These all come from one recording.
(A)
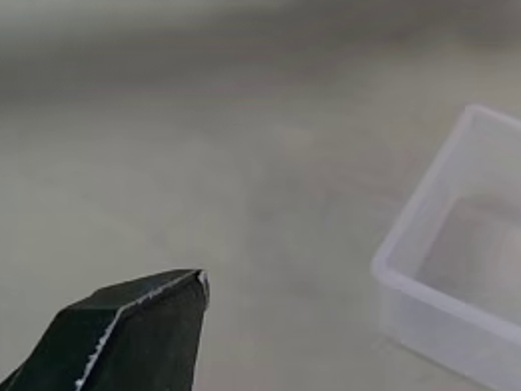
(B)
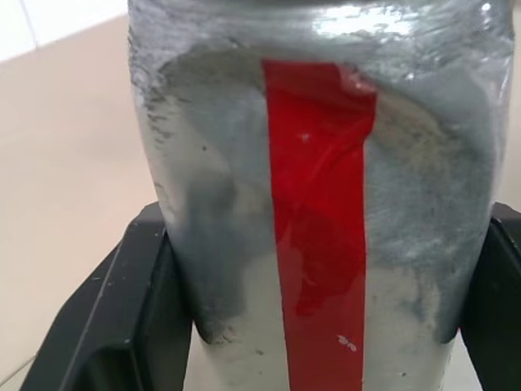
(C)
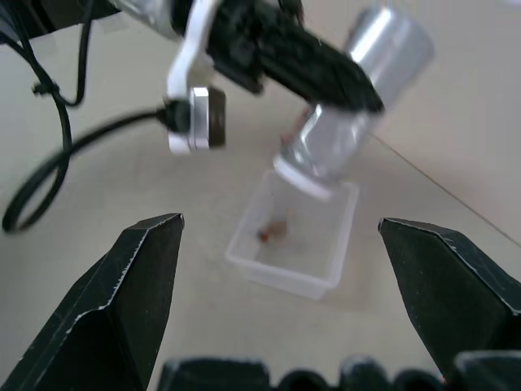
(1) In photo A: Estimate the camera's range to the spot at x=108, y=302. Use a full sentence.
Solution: Seen from the camera, the spot at x=108, y=302 lies at a depth of 8.4cm.
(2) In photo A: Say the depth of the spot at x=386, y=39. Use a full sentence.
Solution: The distance from the camera to the spot at x=386, y=39 is 36.4cm.
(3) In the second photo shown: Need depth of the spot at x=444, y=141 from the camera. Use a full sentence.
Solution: Measured from the camera, the spot at x=444, y=141 is 5.7cm away.
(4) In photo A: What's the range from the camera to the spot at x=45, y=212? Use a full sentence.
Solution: From where the picture was taken, the spot at x=45, y=212 is about 29.5cm away.
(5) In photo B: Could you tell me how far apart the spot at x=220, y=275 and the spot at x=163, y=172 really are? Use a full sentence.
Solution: From the spot at x=220, y=275 to the spot at x=163, y=172 it is 1.7cm.
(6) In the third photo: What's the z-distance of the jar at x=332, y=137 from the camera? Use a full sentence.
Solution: The jar at x=332, y=137 has a depth from the camera of 19.9cm.
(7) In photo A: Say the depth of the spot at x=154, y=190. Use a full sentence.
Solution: The depth of the spot at x=154, y=190 is 30.4cm.
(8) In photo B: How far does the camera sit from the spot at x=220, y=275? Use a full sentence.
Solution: The z-distance from the camera to the spot at x=220, y=275 is 7.1cm.
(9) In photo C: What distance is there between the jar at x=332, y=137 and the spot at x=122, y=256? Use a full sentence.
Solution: The distance of the jar at x=332, y=137 from the spot at x=122, y=256 is about 16.0cm.
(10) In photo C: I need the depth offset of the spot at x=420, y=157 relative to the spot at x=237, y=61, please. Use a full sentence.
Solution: With the spot at x=237, y=61 set to zero depth, the spot at x=420, y=157 sits at 14.0cm.
